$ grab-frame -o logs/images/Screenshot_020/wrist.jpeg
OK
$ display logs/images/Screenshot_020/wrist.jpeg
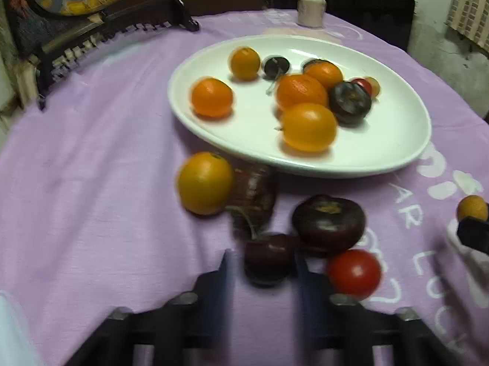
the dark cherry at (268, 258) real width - 26 mm
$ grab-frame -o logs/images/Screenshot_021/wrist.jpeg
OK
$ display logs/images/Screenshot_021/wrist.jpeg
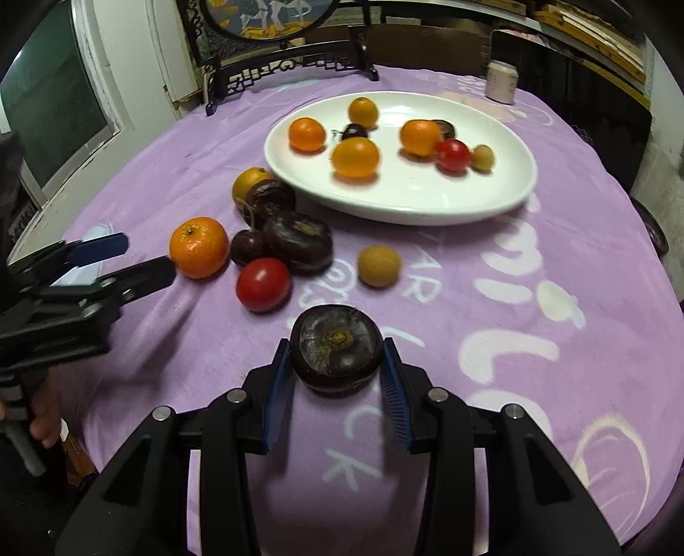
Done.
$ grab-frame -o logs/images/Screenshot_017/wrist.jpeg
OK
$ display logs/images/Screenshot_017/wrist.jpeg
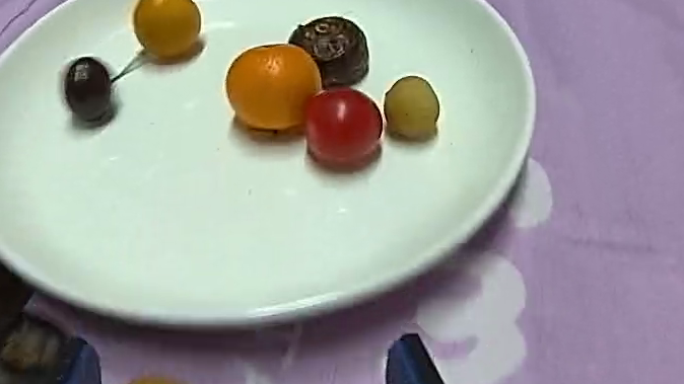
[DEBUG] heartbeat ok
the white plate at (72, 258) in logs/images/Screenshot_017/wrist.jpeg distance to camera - 241 mm
